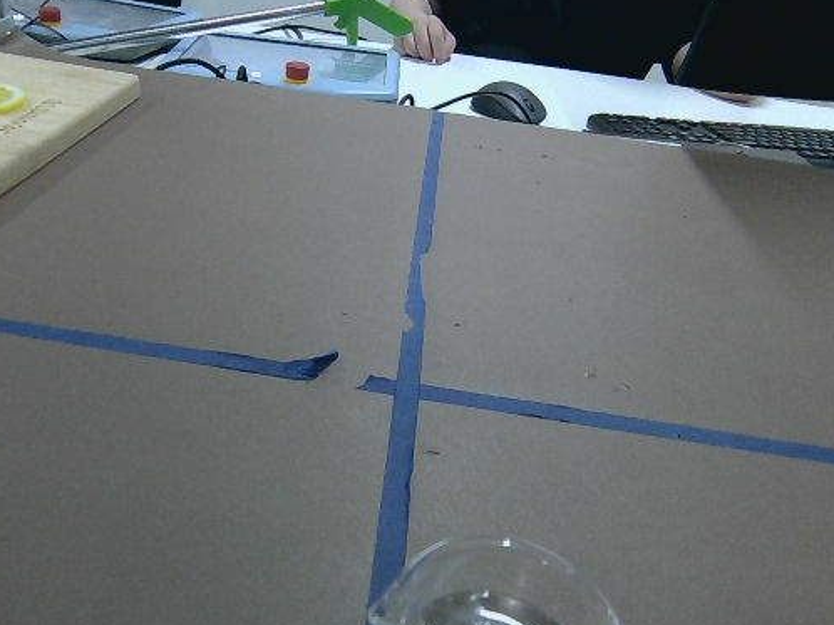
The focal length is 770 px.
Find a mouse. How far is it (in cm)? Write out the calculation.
Pixel: (499, 99)
Opposite edges: (475, 96), (543, 105)
Size in pixels = √((543 − 475)² + (105 − 96)²) = 69 px
Real size ≈ 8.9 cm
Distance = focal length × real size / size in pixels = 770 × 8.9 / 69 = 99.3 cm
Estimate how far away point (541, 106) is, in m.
1.006
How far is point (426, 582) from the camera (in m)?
0.243
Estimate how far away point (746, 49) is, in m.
0.675
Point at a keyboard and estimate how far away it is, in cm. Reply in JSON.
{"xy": [823, 146], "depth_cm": 100.5}
